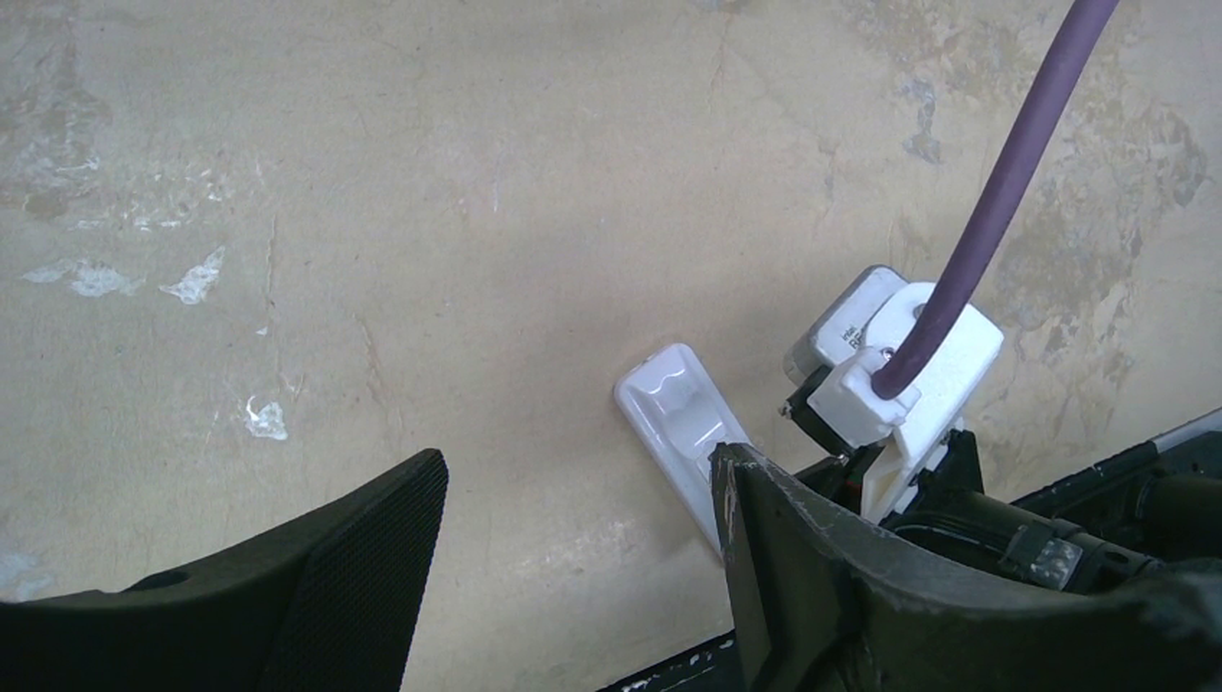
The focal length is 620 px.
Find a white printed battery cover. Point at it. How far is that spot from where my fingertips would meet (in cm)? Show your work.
Where the fingertips would meet: at (587, 453), depth: about 14.8 cm
White printed battery cover: at (667, 397), depth: about 32.0 cm
Forward = object depth - fingertip depth = 32.0 - 14.8 = 17.2 cm
Right of the fingertips: about 3.2 cm
Down from the fingertips: about -0.1 cm
Straight-line distance = sqrt(forward^2 + right^2 + down^2) = sqrt(17.2^2 + 3.2^2 + (-0.1)^2) = 17.5 cm
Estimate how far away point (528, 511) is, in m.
0.316
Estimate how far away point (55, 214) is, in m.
0.259
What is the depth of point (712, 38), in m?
0.361
